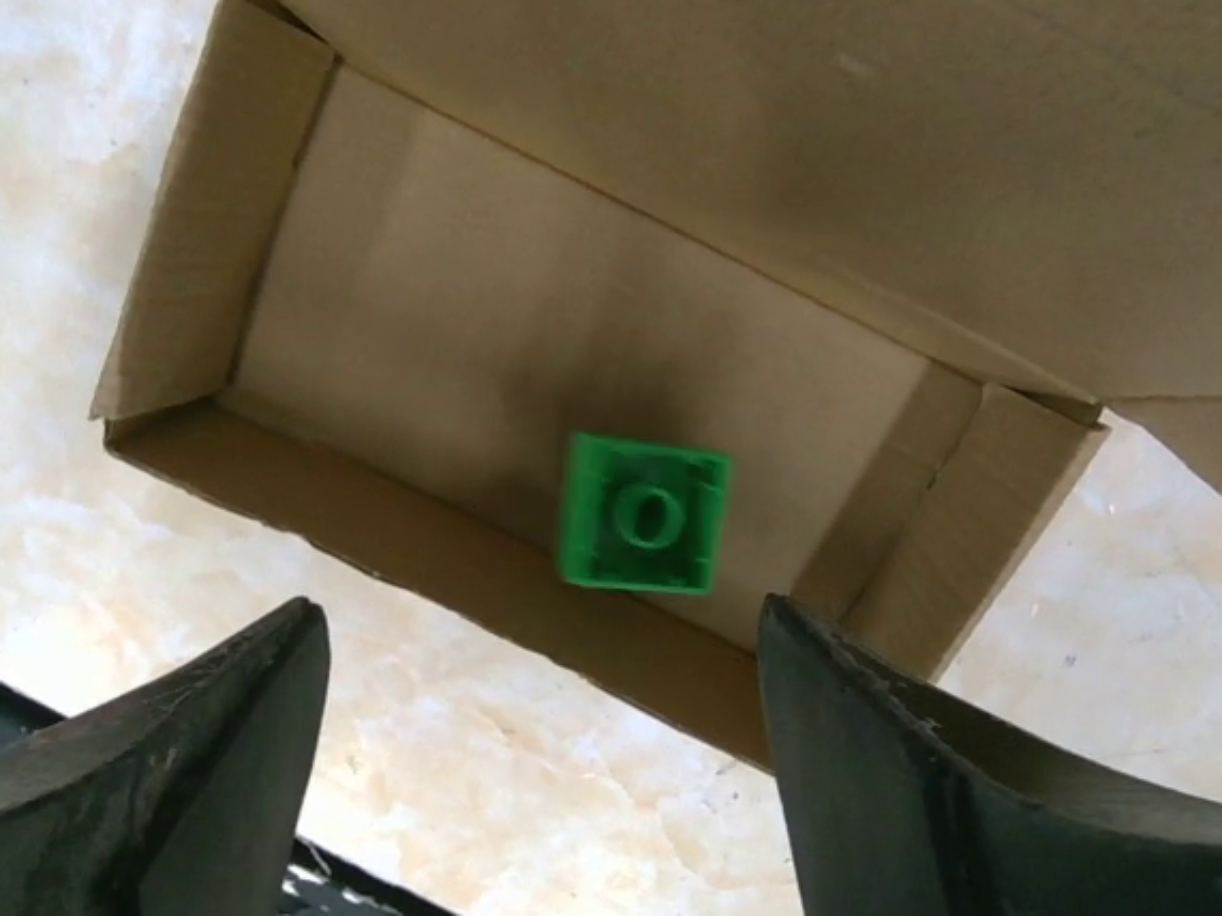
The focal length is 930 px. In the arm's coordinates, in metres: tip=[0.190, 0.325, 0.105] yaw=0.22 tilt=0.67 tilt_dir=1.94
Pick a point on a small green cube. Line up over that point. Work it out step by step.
Small green cube: at (645, 491)
Where the gripper would land: (577, 531)
Gap right in the image ≈ 0.014 m
Gap up in the image ≈ 0.009 m
Image right, in the arm's axes = (cos(yaw), sin(yaw)) = (cos(0.22), sin(0.22)) = (0.976, 0.218)
Image up, in the arm's axes = (-sin(yaw), cos(yaw)) = (-0.218, 0.976)
Move = gap right · image right + gap up · image up = 0.014 · (0.976, 0.218) + 0.009 · (-0.218, 0.976) = (0.012, 0.012) m
Target = tip + move = (0.190, 0.325) + (0.012, 0.012) = (0.202, 0.337) m
Length of the move = √(0.012² + 0.012²) = 0.017 m
Lined up before the move (within 0.02 m)? 0.017 < 0.02, so yes
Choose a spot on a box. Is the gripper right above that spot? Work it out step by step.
Box: at (803, 219)
Where the gripper would land: (577, 531)
Gap right in the image ≈ 0.041 m
Gap up in the image ≈ 0.064 m
Image right, in the arm's axes = (cos(yaw), sin(yaw)) = (cos(0.22), sin(0.22)) = (0.976, 0.218)
Image up, in the arm's axes = (-sin(yaw), cos(yaw)) = (-0.218, 0.976)
Move = gap right · image right + gap up · image up = 0.041 · (0.976, 0.218) + 0.064 · (-0.218, 0.976) = (0.026, 0.071) m
Target = tip + move = (0.190, 0.325) + (0.026, 0.071) = (0.216, 0.396) m
Length of the move = √(0.026² + 0.071²) = 0.076 m
Lined up (within 0.02 m)? 0.076 ≥ 0.02, so no
